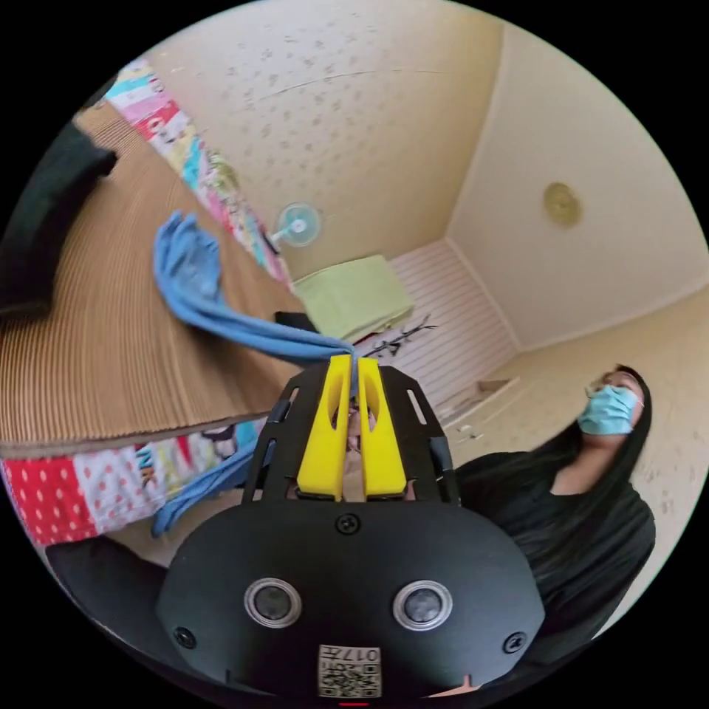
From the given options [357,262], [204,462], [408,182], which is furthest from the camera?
[357,262]

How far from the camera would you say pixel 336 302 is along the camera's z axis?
8.079ft

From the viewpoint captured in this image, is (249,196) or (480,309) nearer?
(249,196)

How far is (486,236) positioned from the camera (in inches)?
87.66

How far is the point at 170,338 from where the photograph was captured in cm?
28.9

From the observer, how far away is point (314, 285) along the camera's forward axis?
246.1 cm

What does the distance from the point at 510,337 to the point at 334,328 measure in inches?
105.46

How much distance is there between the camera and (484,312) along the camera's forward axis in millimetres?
2786

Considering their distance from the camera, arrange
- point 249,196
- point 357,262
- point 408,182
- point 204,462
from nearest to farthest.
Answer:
point 204,462, point 249,196, point 408,182, point 357,262

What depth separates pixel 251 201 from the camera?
121.6 cm

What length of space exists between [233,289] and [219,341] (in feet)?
0.957

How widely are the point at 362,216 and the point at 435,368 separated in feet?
6.942

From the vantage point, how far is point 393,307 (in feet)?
8.325

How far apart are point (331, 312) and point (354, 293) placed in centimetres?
37.2

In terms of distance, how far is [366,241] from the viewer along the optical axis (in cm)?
233.9

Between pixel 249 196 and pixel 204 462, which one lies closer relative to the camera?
pixel 204 462

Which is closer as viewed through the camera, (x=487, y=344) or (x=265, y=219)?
(x=265, y=219)

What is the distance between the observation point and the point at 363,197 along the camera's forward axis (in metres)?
1.687

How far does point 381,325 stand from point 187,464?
2.522 m

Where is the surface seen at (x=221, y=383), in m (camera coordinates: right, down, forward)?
(-0.296, 0.046, 0.396)

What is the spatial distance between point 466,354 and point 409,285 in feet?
4.232

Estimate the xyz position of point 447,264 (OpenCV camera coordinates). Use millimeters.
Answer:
(1412, -1554, 2907)

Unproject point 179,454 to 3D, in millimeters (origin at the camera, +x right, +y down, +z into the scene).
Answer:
(-269, 139, 227)
